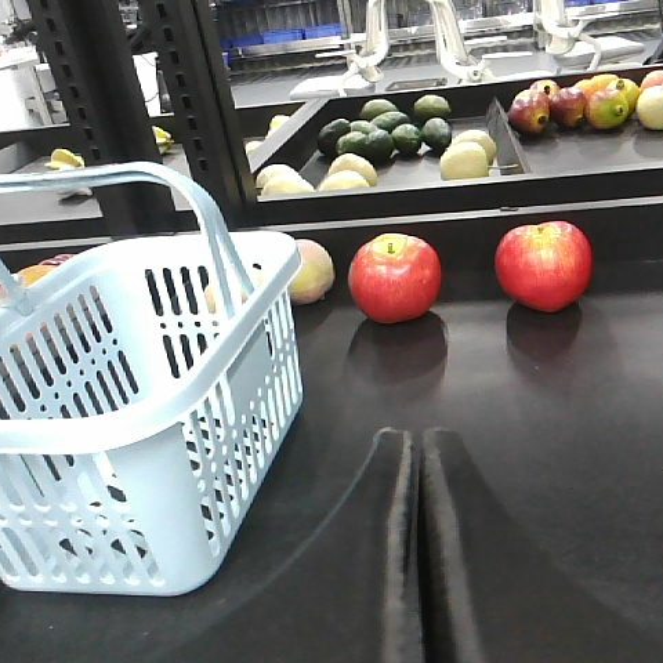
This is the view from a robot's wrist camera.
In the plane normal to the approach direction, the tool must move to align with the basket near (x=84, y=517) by 0.185 meters left and 0.180 meters down.
